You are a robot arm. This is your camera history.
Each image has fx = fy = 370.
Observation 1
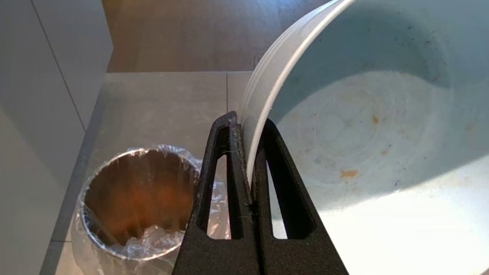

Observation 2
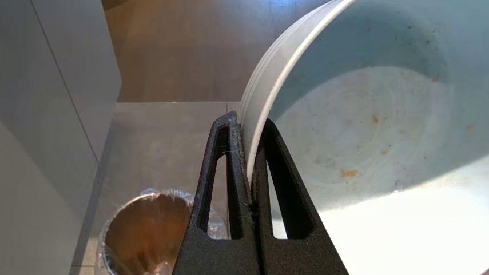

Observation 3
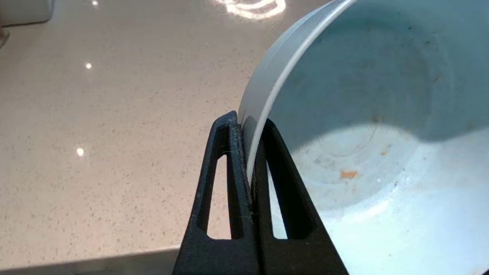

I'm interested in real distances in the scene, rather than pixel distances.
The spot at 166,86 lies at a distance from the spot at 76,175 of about 18.5 centimetres.
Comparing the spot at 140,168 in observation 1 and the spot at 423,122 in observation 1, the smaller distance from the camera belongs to the spot at 423,122 in observation 1.
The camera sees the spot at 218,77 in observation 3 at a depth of 56.2 centimetres.
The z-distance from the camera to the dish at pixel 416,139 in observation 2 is 20.9 centimetres.
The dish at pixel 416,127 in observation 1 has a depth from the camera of 20.6 centimetres.
